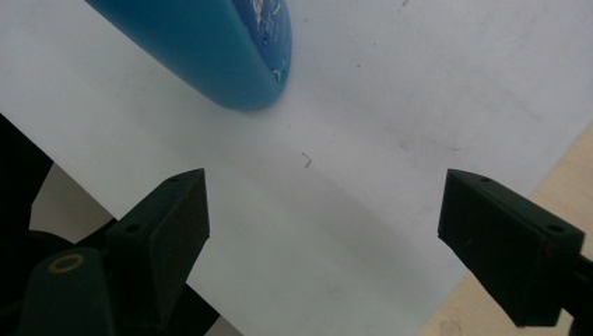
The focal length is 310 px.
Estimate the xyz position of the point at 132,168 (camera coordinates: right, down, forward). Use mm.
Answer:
(-101, 1, 187)

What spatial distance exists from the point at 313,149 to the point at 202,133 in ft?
0.222

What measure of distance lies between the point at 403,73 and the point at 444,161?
0.054m

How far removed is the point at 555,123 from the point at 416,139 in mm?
72

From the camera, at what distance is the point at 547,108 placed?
0.523 feet

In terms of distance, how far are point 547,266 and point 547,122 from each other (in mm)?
132

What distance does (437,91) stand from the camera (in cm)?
16.7

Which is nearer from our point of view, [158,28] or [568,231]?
[568,231]

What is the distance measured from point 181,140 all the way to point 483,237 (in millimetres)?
161

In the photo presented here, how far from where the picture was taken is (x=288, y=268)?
17.1 cm

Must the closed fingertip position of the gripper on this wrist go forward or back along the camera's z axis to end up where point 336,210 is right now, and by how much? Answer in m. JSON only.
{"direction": "forward", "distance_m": 0.057}

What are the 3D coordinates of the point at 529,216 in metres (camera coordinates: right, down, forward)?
(0.053, 0.011, 0.069)

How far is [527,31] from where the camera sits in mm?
163

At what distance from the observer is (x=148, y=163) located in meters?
0.185

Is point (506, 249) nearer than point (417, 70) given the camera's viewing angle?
Yes

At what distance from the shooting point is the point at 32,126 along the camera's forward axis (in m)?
0.197

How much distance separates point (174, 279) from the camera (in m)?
0.076

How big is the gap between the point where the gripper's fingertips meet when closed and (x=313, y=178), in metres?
0.060

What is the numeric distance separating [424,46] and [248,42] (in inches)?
4.36

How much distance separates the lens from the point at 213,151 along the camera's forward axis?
180mm

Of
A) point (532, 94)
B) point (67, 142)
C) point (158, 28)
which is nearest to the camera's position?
point (158, 28)

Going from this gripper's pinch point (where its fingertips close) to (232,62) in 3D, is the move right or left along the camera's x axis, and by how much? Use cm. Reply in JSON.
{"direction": "left", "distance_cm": 3.2}

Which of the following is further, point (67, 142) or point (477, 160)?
point (67, 142)

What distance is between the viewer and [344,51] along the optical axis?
0.174 meters

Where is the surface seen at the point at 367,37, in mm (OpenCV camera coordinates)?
(41, -75, 173)

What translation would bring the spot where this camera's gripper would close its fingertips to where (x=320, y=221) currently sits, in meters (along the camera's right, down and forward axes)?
(0.005, 0.024, 0.058)

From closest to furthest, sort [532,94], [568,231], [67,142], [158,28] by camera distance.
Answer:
[568,231] < [158,28] < [532,94] < [67,142]
